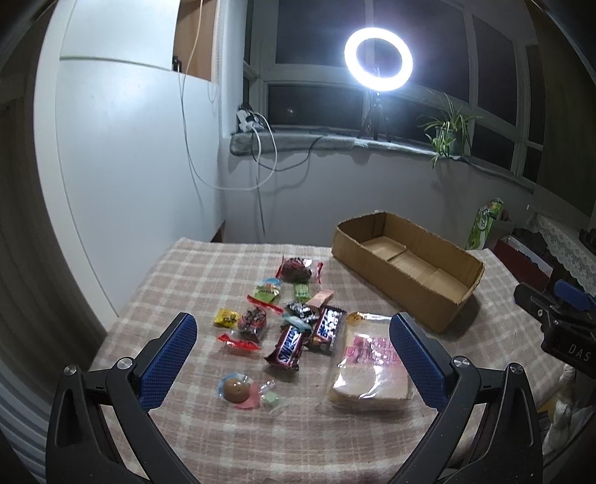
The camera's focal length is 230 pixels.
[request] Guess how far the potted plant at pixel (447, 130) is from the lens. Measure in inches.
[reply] around 24.5 inches
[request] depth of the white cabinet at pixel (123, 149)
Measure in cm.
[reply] around 27.1 centimetres
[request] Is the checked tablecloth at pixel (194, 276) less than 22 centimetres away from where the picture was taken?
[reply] nope
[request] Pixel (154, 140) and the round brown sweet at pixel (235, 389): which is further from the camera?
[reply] pixel (154, 140)
